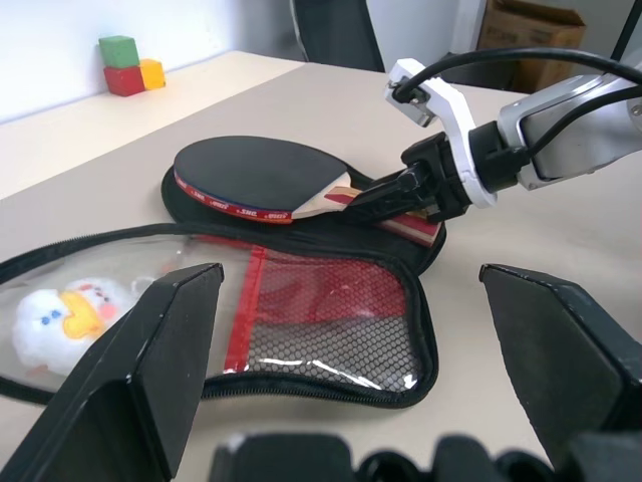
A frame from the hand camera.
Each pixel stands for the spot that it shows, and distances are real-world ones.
Between the point at 164,437 and the point at 304,261, the distance is 8.4 in.
Between the point at 159,382 and the point at 11,426, the distance is 7.7 in.
Between the point at 501,294 and the point at 150,393, the distance is 3.1 in.
The z-distance from the camera to the point at 304,261 is 11.0 in.
The camera's distance to the point at 501,294 comes out to 3.7 in.
In this image, the depth of the point at 11,426 is roughly 7.7 in.
Of the point at 150,393 and the point at 446,186, the more distant from the viewpoint is the point at 446,186.
The point at 159,382 sits 2.5 in from the camera.
